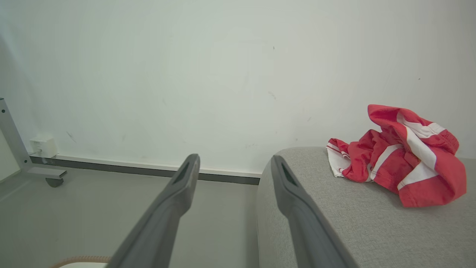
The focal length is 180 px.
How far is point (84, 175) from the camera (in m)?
0.86
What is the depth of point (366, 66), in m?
0.63
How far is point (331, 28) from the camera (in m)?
0.58
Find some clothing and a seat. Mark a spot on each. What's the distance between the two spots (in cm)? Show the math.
Clothing: at (401, 156), depth ≈ 30.1 cm
Seat: at (353, 223), depth ≈ 27.7 cm
Difference in the image plane ≈ 14.5 cm
Depth difference = 30.1 - 27.7 = 2.4 cm
Straight-line distance = √(difference in the image plane² + depth difference²) = √(14.5² + 2.4²) = 14.7 cm
